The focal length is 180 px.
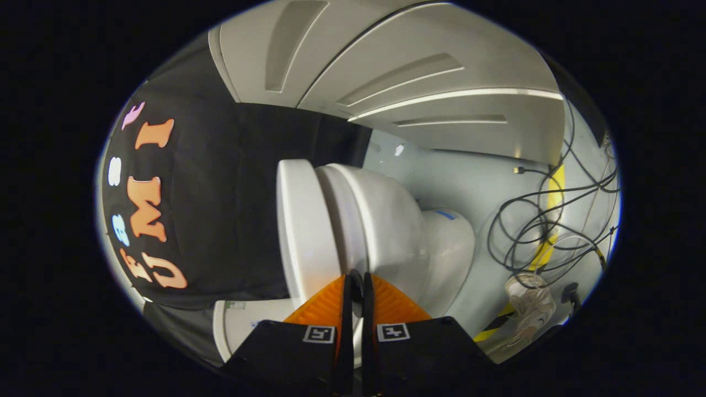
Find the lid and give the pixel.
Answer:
[300,225]

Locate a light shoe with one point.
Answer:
[531,300]

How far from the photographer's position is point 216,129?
21.33 inches

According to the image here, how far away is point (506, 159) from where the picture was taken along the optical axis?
0.271 m

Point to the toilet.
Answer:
(381, 220)

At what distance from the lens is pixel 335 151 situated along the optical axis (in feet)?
2.891

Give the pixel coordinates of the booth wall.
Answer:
(220, 210)

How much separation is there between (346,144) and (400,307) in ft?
3.003

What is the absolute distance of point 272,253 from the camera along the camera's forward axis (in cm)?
95.5

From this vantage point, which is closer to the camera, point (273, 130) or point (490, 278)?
point (490, 278)

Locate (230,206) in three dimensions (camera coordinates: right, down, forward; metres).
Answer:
(-0.616, 0.004, 0.720)

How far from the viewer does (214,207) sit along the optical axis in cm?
67.1

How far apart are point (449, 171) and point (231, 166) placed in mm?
846

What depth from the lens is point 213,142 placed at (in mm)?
562

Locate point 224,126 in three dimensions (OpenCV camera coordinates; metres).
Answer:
(-0.593, -0.403, 0.558)

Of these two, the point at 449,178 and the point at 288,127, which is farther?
the point at 288,127

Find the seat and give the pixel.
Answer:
(336, 220)

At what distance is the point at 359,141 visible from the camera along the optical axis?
0.921m

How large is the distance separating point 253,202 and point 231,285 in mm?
717

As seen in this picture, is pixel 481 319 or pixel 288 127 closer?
pixel 481 319

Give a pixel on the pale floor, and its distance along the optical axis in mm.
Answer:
[463, 181], 375 mm

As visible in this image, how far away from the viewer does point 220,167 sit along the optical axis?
2.061ft

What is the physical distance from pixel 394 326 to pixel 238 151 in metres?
0.870
